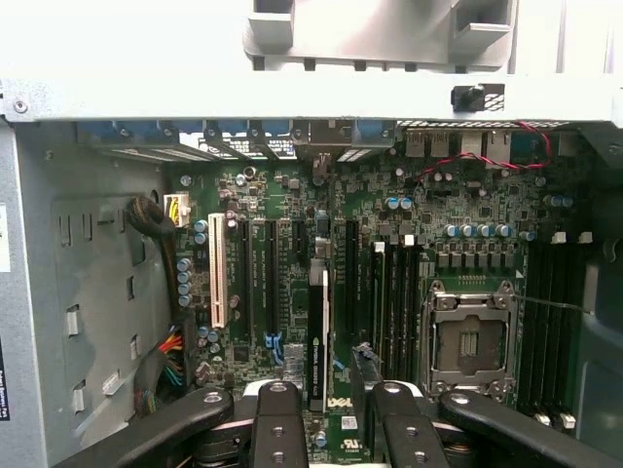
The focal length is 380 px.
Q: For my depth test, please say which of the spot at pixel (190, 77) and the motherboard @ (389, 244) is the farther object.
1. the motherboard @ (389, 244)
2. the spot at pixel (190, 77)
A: 1
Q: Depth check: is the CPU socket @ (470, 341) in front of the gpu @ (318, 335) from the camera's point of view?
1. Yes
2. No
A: 2
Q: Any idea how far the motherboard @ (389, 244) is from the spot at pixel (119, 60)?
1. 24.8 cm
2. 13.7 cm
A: 1
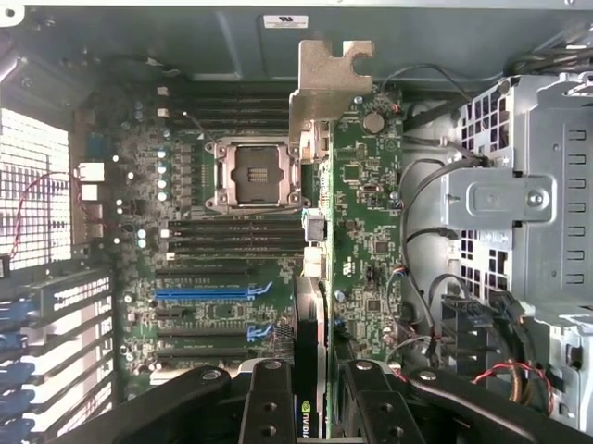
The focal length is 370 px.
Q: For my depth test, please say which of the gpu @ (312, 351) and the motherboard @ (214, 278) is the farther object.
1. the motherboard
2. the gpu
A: 1
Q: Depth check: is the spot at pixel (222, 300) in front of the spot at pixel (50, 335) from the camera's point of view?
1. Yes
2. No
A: 2
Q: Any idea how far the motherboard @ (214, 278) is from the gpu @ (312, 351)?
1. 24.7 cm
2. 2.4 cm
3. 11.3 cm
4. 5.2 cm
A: 1
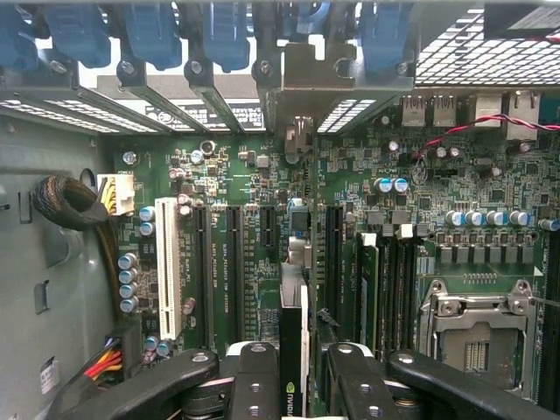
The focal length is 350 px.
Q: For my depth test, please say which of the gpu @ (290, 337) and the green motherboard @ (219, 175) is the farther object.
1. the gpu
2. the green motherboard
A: 2
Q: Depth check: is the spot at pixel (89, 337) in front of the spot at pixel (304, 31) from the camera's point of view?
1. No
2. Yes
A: 1
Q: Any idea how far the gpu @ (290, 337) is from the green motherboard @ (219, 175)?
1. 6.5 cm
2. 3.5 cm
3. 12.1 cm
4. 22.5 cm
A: 3
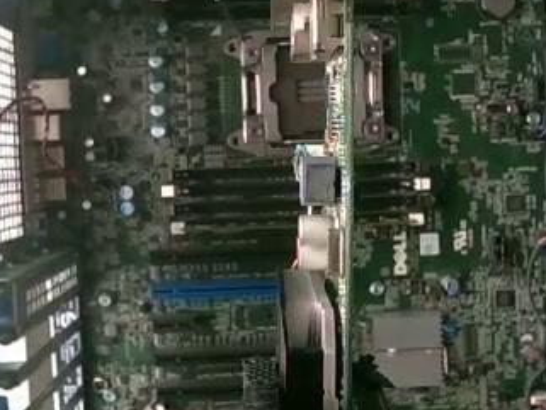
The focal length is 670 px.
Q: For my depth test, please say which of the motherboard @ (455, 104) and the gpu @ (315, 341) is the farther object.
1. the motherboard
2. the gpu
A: 1
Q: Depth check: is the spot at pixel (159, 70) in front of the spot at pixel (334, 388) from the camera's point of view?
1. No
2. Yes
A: 1
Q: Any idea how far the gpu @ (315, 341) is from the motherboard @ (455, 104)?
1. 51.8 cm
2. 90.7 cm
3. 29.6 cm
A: 3
